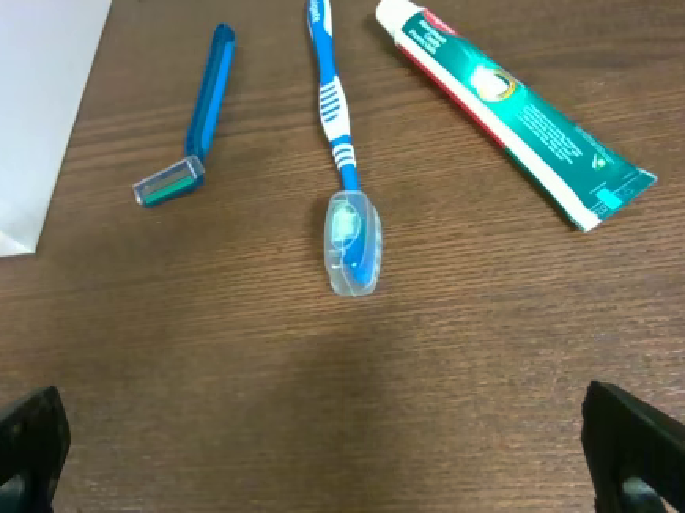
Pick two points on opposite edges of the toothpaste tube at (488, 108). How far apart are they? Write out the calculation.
Physical size ~ 12.5 cm
Edges: (392, 38), (623, 206)
Apparent size = sqrt((623 - 392)**2 + (206 - 38)**2) = 286 px
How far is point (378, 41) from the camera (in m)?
0.267
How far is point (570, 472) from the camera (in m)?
0.154
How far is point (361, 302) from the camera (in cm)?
19.6
